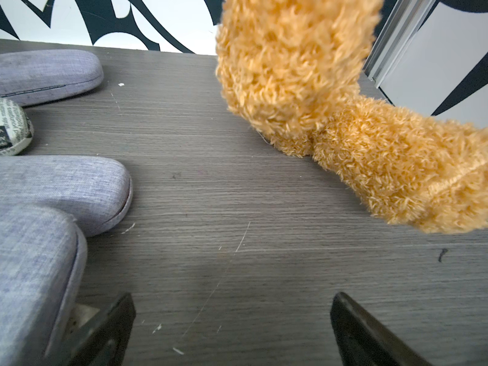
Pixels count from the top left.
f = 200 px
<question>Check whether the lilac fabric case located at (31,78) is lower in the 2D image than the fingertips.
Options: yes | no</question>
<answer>no</answer>
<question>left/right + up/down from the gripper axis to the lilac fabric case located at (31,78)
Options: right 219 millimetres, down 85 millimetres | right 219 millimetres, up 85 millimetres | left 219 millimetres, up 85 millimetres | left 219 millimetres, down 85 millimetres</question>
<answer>left 219 millimetres, up 85 millimetres</answer>
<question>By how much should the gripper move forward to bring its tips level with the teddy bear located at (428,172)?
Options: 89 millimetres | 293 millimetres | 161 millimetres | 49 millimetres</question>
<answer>49 millimetres</answer>
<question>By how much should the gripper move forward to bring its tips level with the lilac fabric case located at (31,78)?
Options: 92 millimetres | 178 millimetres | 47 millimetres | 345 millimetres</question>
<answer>178 millimetres</answer>
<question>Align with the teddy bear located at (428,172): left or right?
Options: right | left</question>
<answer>right</answer>
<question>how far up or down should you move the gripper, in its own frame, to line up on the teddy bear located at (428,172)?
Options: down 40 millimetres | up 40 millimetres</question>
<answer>up 40 millimetres</answer>
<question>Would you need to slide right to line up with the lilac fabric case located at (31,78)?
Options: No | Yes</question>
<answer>No</answer>
